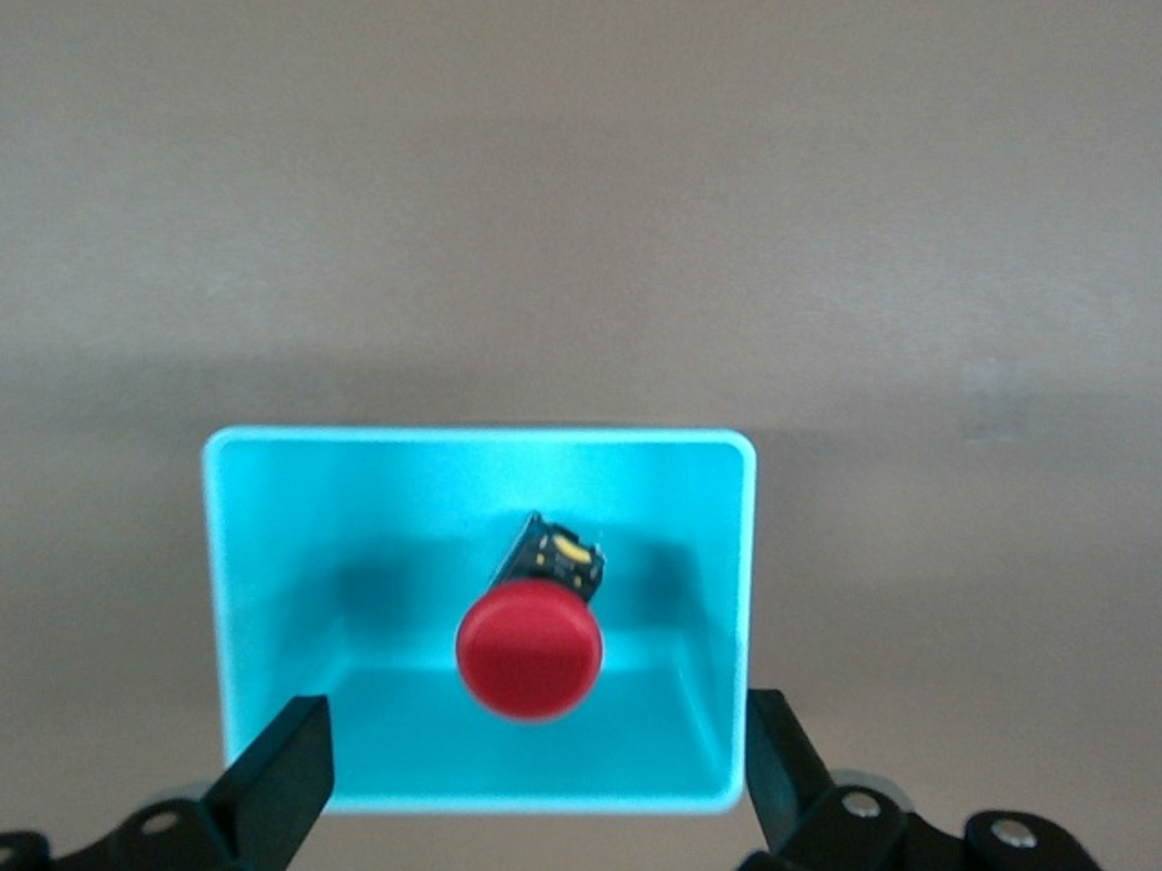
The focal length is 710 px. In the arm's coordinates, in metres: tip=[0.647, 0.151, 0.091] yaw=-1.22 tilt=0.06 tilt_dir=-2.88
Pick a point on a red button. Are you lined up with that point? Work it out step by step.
Red button: at (531, 636)
Spot straight below the gripper: (548, 666)
Error right in the picture ≈ -0.004 m
Error up in the picture ≈ 0.009 m
Picture right, in the arm's axes = (cos(yaw), sin(yaw)) = (cos(-1.22), sin(-1.22)) = (0.344, -0.939)
Picture up, in the arm's axes = (-sin(yaw), cos(yaw)) = (0.939, 0.344)
Move = error right * picture right + error up * picture up = -0.004 * (0.344, -0.939) + 0.009 * (0.939, 0.344) = (0.007, 0.007) m
New position = tip + move = (0.647, 0.151) + (0.007, 0.007) = (0.654, 0.158) m
Length of the move = sqrt(0.007^2 + 0.007^2) = 0.010 m
Lined up (within 0.02 m)? 0.010 < 0.02, so yes
